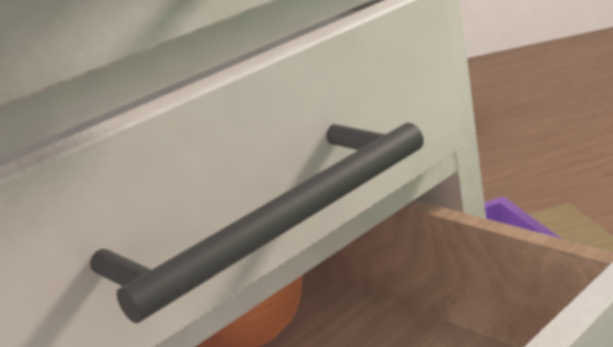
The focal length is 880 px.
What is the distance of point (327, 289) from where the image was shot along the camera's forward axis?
477 mm

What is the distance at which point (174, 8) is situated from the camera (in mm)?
271

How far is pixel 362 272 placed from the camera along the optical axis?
1.521ft

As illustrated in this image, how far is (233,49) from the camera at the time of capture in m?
0.305

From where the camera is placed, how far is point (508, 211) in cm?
69.2
